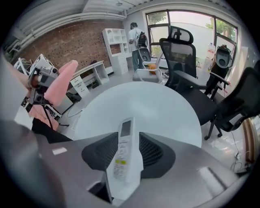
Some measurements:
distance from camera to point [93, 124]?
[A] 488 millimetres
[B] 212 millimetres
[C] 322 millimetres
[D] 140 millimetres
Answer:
B
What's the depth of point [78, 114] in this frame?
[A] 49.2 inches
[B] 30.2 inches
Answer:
A
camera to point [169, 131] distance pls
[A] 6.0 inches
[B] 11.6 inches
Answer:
A
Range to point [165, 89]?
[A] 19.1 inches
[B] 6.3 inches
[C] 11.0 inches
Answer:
C
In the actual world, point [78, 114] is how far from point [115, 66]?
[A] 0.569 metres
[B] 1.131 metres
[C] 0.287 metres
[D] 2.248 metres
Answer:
D
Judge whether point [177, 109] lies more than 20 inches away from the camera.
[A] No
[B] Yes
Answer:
A
